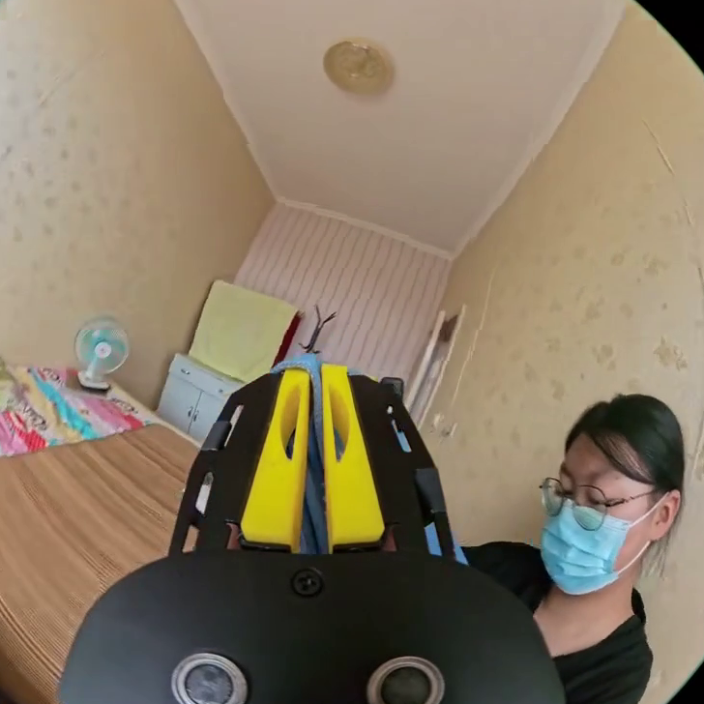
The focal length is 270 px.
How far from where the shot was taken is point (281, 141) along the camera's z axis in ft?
7.014

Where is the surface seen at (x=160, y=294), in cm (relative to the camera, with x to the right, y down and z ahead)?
(-176.3, -56.9, 210.0)

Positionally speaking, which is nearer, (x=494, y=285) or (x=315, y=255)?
(x=494, y=285)

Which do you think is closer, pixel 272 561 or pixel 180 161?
pixel 272 561

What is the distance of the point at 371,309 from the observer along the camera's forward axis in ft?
10.240

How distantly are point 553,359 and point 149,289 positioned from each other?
2.802 meters

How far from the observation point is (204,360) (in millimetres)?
2717

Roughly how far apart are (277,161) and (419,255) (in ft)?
6.441

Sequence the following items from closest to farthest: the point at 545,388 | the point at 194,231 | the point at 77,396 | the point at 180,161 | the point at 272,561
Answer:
the point at 272,561 → the point at 545,388 → the point at 77,396 → the point at 180,161 → the point at 194,231

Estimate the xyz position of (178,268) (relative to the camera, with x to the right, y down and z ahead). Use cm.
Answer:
(-162.8, -83.0, 219.3)

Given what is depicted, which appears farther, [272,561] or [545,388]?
[545,388]

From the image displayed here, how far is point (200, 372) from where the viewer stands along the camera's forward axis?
258.2 centimetres

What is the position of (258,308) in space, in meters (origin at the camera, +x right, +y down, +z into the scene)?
(-0.992, -0.484, 2.785)

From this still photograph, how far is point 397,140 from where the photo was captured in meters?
1.808

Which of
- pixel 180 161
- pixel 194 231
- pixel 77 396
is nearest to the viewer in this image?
pixel 77 396

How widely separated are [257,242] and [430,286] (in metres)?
2.209

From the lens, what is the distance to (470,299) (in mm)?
2144

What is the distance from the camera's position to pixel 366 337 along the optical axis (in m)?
3.092

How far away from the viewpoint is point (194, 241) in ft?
7.393

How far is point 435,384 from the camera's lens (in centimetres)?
210.5

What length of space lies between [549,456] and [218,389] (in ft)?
9.033

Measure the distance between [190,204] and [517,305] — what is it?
103.55 inches

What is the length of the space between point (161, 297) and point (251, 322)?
98.2cm
